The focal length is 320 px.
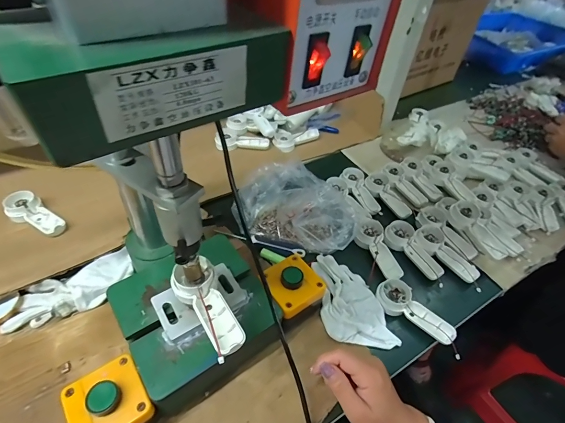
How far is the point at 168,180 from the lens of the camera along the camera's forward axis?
0.239 meters

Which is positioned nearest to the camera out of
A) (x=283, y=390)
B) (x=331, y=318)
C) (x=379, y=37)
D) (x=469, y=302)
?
(x=379, y=37)

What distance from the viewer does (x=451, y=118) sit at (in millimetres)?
912

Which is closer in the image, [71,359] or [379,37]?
[379,37]

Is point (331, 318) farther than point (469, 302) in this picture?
No

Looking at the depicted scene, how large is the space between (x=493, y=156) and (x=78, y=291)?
0.852 m

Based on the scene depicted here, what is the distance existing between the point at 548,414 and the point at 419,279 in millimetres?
1012

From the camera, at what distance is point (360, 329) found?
0.430 meters

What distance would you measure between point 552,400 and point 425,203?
95.9cm

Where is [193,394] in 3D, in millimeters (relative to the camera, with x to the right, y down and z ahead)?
(-102, 210, 370)

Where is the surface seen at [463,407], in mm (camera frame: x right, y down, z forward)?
(551, 599, 983)

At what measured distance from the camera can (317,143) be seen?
2.445 feet

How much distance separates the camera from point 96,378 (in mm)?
326

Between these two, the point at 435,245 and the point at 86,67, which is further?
the point at 435,245

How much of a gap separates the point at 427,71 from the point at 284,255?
76.1cm

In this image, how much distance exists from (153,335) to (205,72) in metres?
0.310

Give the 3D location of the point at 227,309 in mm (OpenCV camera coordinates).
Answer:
(-56, 100, 328)

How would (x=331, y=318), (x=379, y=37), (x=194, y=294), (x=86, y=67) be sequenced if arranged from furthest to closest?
(x=331, y=318)
(x=194, y=294)
(x=379, y=37)
(x=86, y=67)

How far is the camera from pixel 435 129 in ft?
2.525

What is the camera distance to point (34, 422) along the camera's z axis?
339 millimetres

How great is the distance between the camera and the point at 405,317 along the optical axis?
1.492ft

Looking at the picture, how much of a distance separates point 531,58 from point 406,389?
1269mm

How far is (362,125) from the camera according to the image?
77.7 centimetres
